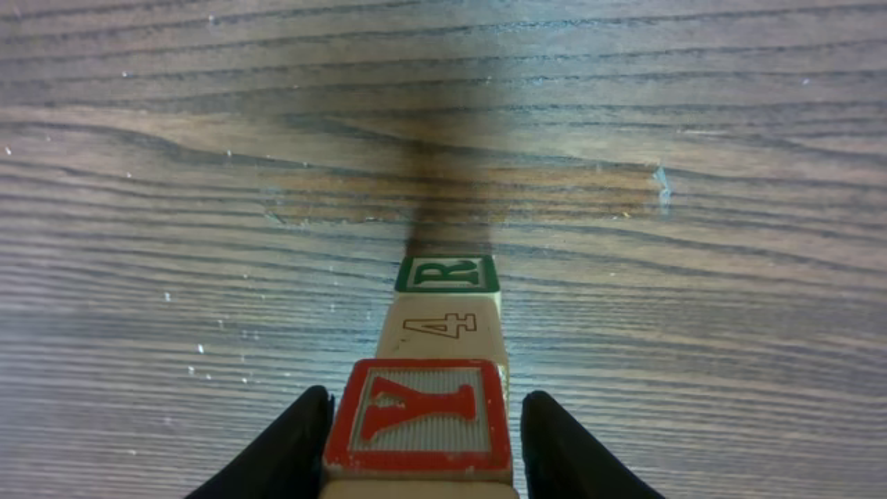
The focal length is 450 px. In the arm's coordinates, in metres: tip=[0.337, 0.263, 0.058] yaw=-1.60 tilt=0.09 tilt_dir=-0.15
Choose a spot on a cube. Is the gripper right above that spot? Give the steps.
Cube: pixel (420, 427)
Spot straight below the gripper: (438, 286)
Offset right in the picture ≈ -0.003 m
Offset up in the picture ≈ 0.011 m (as if seen from straight overhead; perspective puts the point's pixel below the landing spot)
Picture right, in the arm's axes = (cos(yaw), sin(yaw)) = (cos(-1.60), sin(-1.60)) = (-0.029, -1.000)
Picture up, in the arm's axes = (-sin(yaw), cos(yaw)) = (1.000, -0.029)
Move = offset right × picture right + offset up × picture up = -0.003 × (-0.029, -1.000) + 0.011 × (1.000, -0.029) = (0.011, 0.003) m
Target = tip + move = (0.337, 0.263) + (0.011, 0.003) = (0.348, 0.266) m
Length of the move = √(0.011² + 0.003²) = 0.011 m
Lined up (within 0.02 m)? 0.011 < 0.02, so yes
